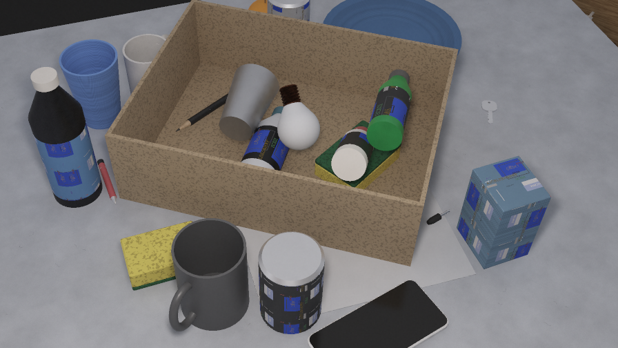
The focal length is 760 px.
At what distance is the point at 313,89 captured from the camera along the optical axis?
118.5 cm

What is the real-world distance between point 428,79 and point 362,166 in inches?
9.39

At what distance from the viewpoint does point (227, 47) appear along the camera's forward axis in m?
1.18

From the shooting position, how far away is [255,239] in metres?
0.99

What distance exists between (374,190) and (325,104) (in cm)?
18.4

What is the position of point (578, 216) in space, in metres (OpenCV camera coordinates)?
(0.366, 0.058, 1.035)

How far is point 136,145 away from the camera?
3.083ft

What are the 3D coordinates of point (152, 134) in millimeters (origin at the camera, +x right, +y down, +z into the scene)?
(-223, -57, 1084)

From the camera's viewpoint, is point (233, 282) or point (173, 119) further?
point (173, 119)

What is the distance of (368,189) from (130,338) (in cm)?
37.4

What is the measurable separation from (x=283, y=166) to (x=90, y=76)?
29.1cm

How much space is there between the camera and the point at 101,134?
3.649ft

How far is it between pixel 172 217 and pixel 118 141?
0.435 feet

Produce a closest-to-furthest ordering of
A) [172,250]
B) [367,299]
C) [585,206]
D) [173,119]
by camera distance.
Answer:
[172,250] → [367,299] → [585,206] → [173,119]

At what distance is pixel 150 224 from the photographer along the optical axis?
1005mm

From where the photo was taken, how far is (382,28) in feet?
4.25

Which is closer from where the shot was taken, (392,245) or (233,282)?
(233,282)

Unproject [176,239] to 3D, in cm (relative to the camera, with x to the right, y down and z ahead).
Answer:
(-14.9, 7.3, 85.5)

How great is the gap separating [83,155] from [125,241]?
0.12m

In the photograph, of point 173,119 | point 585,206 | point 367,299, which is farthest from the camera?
point 173,119

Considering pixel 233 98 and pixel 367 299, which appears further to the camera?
pixel 233 98

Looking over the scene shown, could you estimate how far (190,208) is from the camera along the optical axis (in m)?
1.00

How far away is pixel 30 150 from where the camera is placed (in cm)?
108.8
